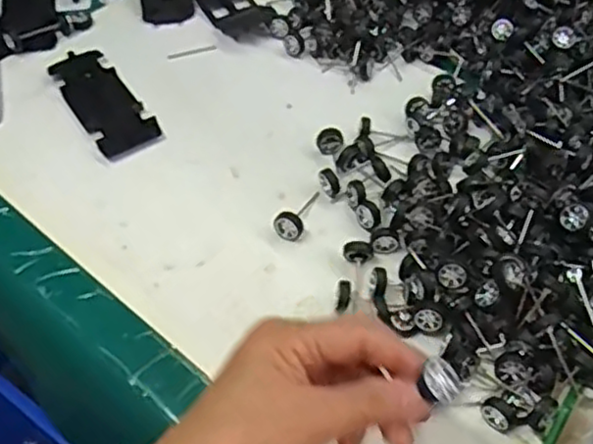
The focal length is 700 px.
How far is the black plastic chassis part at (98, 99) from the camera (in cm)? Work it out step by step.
Edge pixels: (70, 51), (140, 149)
Actual span ≈ 9.6 cm
Span in the image = √((140 - 70)² + (149 - 51)²) = 120 px
Distance from the camera = focal length × actual span / span in the image = 700 × 9.6 / 120 = 56.0 cm
